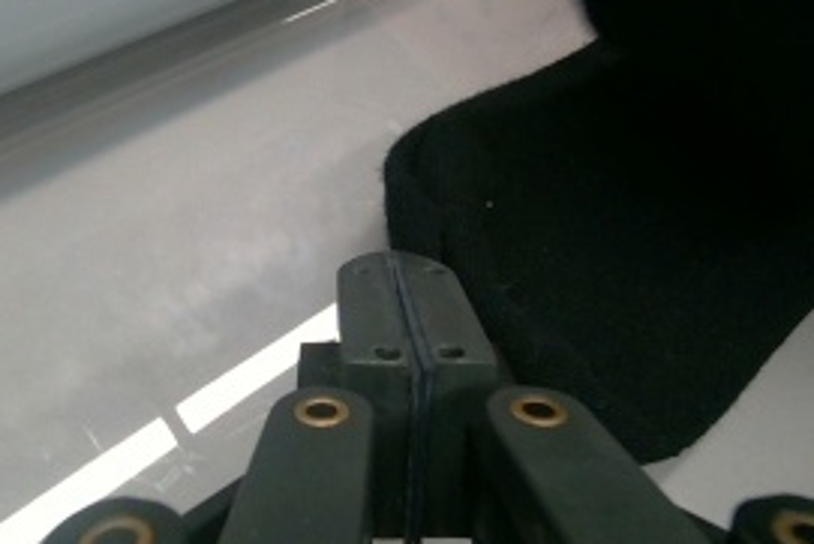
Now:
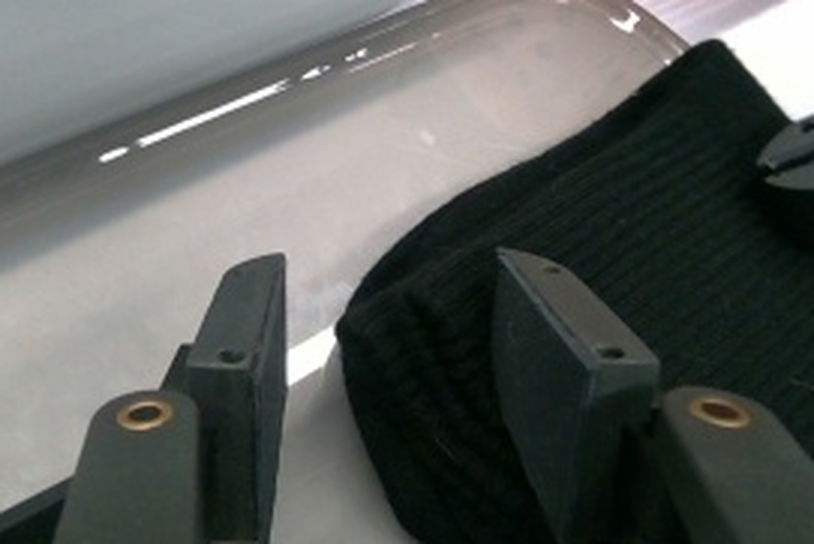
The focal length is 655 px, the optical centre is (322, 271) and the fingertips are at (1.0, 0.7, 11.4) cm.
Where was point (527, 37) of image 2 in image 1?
out of view
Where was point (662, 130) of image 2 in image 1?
[597, 78]
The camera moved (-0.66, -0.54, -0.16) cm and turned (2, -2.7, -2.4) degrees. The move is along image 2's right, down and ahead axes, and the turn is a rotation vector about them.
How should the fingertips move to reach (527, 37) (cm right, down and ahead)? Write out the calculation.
Match in image 1: out of view, so can't triangulate
Estimated depth ≈ 18.9 cm
Right of the camera = (x - centre x) · depth / focal length = (527 - 322) · 18.9 / 655 = 5.9 cm
Down from the camera = (y - centre y) · depth / focal length = (37 - 271) · 18.9 / 655 = -6.8 cm
Offset = (right, down, depth) - fingertips = (5.9, -6.8, 18.9) - (1.0, 0.7, 11.4) = (4.9, -7.5, 7.5) cm
Between the fingers? no
